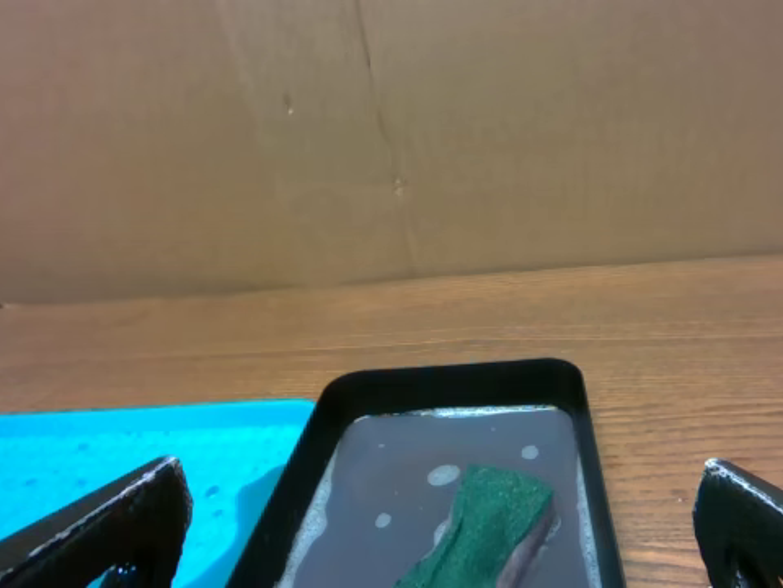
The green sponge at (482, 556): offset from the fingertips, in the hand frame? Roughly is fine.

right 2 cm, down 17 cm, forward 12 cm

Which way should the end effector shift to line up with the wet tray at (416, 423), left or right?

left

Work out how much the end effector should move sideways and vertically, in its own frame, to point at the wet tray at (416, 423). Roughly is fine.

left 2 cm, down 18 cm

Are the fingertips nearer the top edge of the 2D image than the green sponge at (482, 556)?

yes

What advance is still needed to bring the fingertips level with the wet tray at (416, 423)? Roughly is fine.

25 cm

